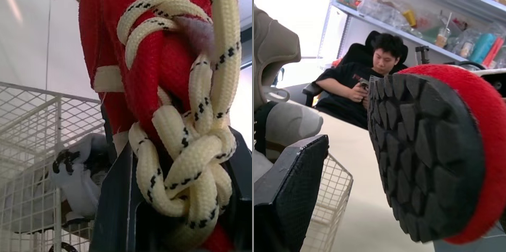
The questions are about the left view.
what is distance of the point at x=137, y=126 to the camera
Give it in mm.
69 mm
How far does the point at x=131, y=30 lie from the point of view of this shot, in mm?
69 mm
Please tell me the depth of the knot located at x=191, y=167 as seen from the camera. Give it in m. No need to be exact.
0.06 m
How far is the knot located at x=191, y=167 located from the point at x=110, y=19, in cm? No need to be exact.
5 cm
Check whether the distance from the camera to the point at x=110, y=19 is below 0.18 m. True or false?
True
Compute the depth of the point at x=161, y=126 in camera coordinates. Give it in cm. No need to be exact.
6 cm
